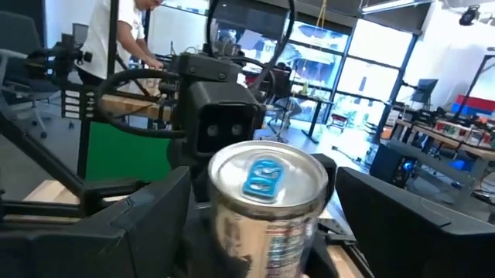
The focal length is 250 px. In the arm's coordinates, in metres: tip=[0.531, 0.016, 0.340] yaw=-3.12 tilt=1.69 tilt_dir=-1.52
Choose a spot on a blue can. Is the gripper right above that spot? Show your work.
Blue can: pixel (267, 181)
Where the gripper would land: (270, 178)
Gap right in the image ≈ -0.001 m
Gap up in the image ≈ -0.002 m
Image right, in the arm's axes = (cos(yaw), sin(yaw)) = (cos(-3.12), sin(-3.12)) = (-1.000, -0.022)
Image up, in the arm's axes = (-sin(yaw), cos(yaw)) = (0.022, -1.000)
Move = gap right · image right + gap up · image up = -0.001 · (-1.000, -0.022) + (-0.002) · (0.022, -1.000) = (0.001, 0.002) m
Goal = tip + move = (0.531, 0.016) + (0.001, 0.002) = (0.532, 0.018) m
Distance to move = √(0.001² + 0.002²) = 0.002 m
Lined up (within 0.02 m)? 0.002 < 0.02, so yes
